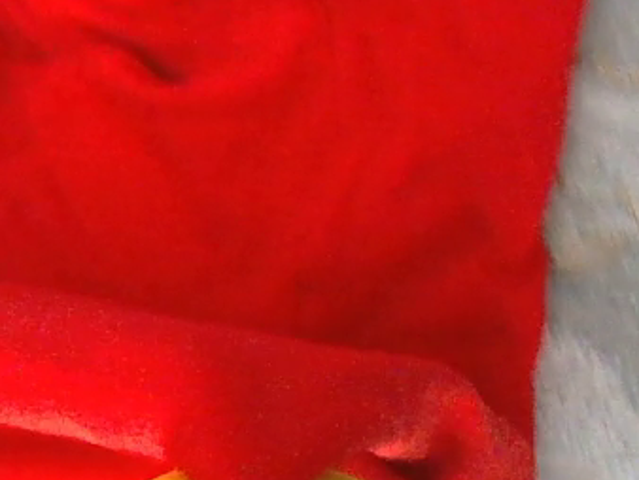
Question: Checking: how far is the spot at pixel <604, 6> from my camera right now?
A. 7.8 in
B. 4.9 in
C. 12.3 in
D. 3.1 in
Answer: A.

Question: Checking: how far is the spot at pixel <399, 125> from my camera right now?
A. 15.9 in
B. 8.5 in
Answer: B.

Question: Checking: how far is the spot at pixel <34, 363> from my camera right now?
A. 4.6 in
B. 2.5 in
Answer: A.

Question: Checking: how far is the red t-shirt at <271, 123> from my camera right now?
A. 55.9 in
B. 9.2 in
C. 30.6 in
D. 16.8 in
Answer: B.

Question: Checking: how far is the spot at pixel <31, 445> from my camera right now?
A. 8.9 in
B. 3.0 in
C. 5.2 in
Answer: C.

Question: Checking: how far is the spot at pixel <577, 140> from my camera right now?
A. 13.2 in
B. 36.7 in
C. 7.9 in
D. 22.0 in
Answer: C.

